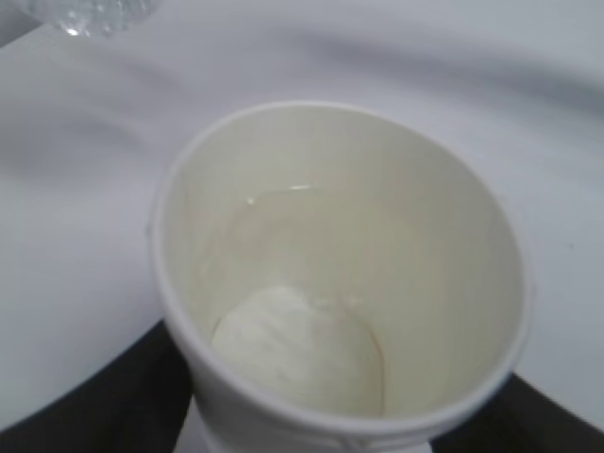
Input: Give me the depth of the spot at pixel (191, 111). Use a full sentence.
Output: The spot at pixel (191, 111) is at a depth of 30.5cm.
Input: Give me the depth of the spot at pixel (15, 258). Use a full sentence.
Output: The spot at pixel (15, 258) is at a depth of 22.8cm.
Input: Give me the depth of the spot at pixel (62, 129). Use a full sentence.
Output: The spot at pixel (62, 129) is at a depth of 28.9cm.
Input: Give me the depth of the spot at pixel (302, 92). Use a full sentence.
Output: The spot at pixel (302, 92) is at a depth of 32.8cm.
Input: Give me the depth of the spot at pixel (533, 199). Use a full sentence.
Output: The spot at pixel (533, 199) is at a depth of 27.9cm.
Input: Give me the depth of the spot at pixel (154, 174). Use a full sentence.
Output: The spot at pixel (154, 174) is at a depth of 26.8cm.
